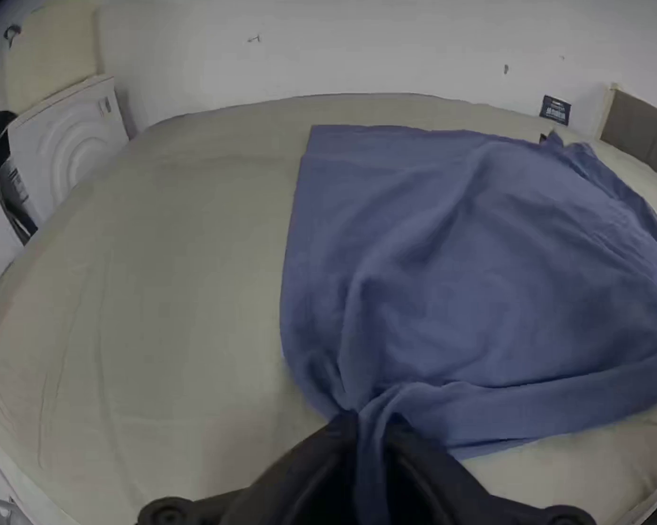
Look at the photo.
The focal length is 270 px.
Q: Looking at this photo, is the point at column 523, row 135 farther from the camera than the point at column 559, row 113?
A. No
B. Yes
A: A
Q: Estimate how far from the lens the point at column 286, row 87 is.
A. 136.6 cm
B. 91.0 cm
C. 204.9 cm
D. 60.7 cm
A: B
Q: what depth is the point at column 223, row 126 at
A. 29.0 cm
B. 14.6 cm
C. 57.6 cm
D. 7.4 cm
A: C
Q: What's the distance from my viewpoint to the point at column 189, row 137?
A. 301.5 cm
B. 55.5 cm
C. 97.5 cm
D. 171.5 cm
A: B
Q: Measure how far the point at column 559, row 113 and the point at column 279, row 90 are from each other.
A. 197.2 cm
B. 76.3 cm
C. 122.6 cm
D. 317.0 cm
A: C
Q: From the point at column 523, row 135, how far is the point at column 179, row 117?
A. 75.8 cm
B. 47.5 cm
C. 121.0 cm
D. 29.8 cm
A: C
